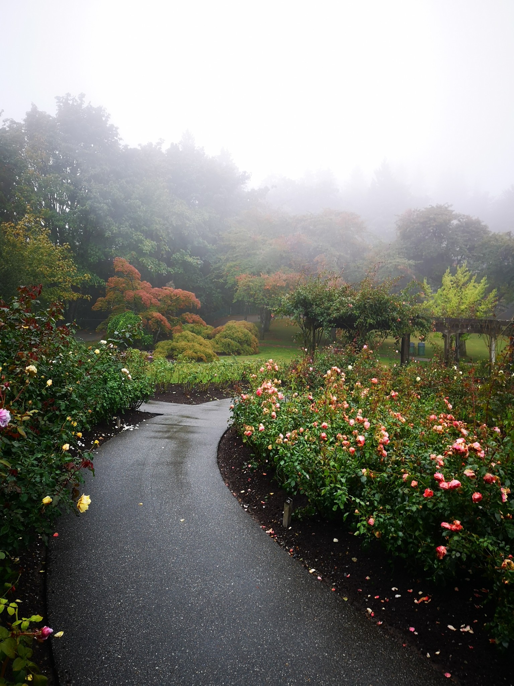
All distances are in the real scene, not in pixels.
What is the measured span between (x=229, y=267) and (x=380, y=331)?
38.4ft

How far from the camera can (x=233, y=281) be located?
18.2 metres

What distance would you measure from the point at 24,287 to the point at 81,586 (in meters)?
2.32

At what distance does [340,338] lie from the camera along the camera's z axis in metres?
8.84

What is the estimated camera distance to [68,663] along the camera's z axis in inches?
59.7

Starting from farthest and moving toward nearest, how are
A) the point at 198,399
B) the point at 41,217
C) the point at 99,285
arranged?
the point at 99,285 → the point at 41,217 → the point at 198,399

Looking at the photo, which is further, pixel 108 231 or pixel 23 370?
pixel 108 231

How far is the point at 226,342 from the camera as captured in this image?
551 inches

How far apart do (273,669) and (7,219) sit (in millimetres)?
17611

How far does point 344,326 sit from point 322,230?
1234cm

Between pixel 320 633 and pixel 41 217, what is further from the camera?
pixel 41 217

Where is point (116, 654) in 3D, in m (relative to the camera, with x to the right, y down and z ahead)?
(-0.61, 1.36, 1.58)

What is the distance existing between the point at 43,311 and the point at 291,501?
9.41ft

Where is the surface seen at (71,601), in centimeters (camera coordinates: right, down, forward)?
(-95, 132, 186)

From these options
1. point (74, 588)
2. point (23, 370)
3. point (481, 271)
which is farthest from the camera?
point (481, 271)

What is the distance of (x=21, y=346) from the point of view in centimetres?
316

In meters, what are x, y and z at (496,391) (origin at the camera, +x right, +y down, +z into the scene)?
(2.72, 0.55, 4.12)

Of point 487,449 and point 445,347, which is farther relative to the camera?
point 445,347

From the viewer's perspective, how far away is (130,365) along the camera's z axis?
6000 millimetres

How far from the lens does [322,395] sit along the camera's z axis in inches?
151

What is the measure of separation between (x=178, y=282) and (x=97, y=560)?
19.8 m

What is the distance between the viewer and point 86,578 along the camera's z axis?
6.69ft

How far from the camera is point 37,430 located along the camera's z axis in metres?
2.62
